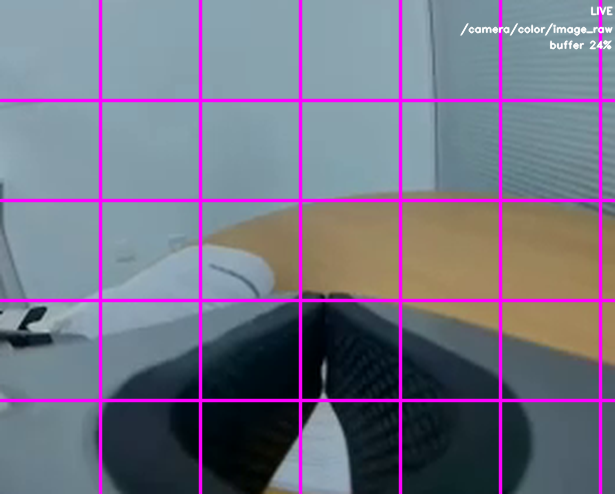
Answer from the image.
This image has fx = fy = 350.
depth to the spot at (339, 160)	5.2 ft
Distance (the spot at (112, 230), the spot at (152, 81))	2.3 ft
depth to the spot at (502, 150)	3.2 ft
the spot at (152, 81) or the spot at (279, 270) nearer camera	the spot at (279, 270)
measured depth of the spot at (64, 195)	4.7 ft
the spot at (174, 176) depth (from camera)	4.9 ft
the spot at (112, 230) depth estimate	5.1 ft
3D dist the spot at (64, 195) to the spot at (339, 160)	4.2 ft
